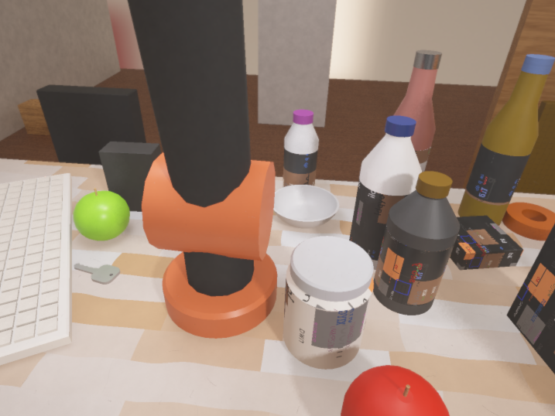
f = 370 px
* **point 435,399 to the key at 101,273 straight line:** 36.8cm
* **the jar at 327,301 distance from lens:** 29.6cm
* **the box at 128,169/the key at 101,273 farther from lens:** the box
